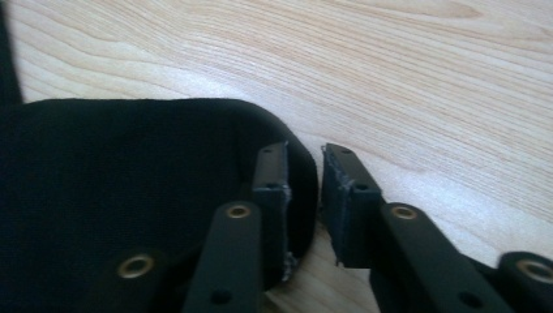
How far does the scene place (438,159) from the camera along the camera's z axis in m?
0.12

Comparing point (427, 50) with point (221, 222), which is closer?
point (221, 222)

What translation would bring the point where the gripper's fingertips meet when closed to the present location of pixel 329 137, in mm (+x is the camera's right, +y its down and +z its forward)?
(14, -14, 9)

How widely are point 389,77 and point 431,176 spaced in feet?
0.16

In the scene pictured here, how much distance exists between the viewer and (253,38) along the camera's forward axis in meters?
0.14

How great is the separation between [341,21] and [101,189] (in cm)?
13.2

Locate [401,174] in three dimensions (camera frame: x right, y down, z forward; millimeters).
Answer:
(51, 7, 115)

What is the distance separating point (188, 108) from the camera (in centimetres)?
10.7

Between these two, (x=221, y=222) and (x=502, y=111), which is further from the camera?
(x=502, y=111)

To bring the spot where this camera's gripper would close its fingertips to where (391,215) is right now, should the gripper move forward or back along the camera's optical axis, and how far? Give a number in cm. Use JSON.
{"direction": "back", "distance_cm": 4.4}

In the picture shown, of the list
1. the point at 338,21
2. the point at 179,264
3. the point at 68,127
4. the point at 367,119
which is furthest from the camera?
the point at 338,21

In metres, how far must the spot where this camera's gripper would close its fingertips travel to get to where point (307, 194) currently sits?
0.02

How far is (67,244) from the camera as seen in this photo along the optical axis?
89 mm

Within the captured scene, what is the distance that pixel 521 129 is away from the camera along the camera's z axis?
12.1 centimetres

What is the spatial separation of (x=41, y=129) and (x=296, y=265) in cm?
10.4

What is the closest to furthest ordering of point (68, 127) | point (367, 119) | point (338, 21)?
1. point (68, 127)
2. point (367, 119)
3. point (338, 21)

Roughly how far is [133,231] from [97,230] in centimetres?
1.2

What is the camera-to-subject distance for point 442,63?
0.440ft

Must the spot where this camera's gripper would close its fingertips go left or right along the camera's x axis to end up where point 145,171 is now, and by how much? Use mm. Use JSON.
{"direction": "left", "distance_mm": 54}

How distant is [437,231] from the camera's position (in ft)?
0.20

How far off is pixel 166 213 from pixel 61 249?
0.03 metres

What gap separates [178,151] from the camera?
0.10 meters

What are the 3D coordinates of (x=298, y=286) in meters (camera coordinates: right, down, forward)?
(0.008, 0.046, 0.101)

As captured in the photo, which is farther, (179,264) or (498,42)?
(498,42)

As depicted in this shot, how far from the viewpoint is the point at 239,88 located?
0.429ft

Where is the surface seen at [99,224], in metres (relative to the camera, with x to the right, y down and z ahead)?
(-0.057, 0.022, 0.091)

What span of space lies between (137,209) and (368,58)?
119mm
